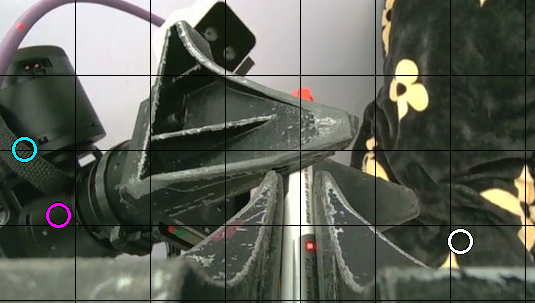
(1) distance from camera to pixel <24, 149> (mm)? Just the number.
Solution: 241
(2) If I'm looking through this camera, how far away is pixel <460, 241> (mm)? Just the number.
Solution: 577
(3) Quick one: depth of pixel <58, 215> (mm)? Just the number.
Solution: 251
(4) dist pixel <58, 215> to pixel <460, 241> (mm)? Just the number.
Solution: 516
